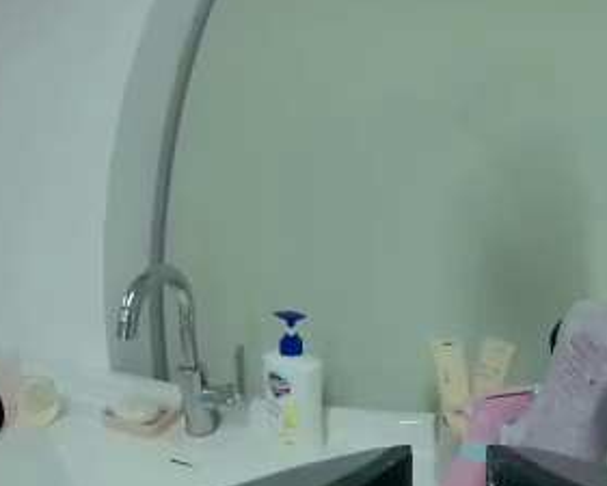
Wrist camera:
Along the camera's viewing axis, pixel (x=465, y=72) is 58.0 centimetres out.
Of pixel (x=517, y=223) and pixel (x=329, y=221), the one in front from the camera's view is pixel (x=517, y=223).
Comparing pixel (x=184, y=249) and pixel (x=424, y=150), the more distant object is pixel (x=184, y=249).
Straight-line distance, pixel (x=465, y=72) to pixel (x=575, y=52): 26.0 centimetres.
The depth of pixel (x=575, y=52) is 49.4 centimetres.
Pixel (x=329, y=221) lies at a distance from pixel (x=569, y=163) of about 49.3 centimetres.
Pixel (x=569, y=163) has a depth from the camera of 48.8 centimetres.
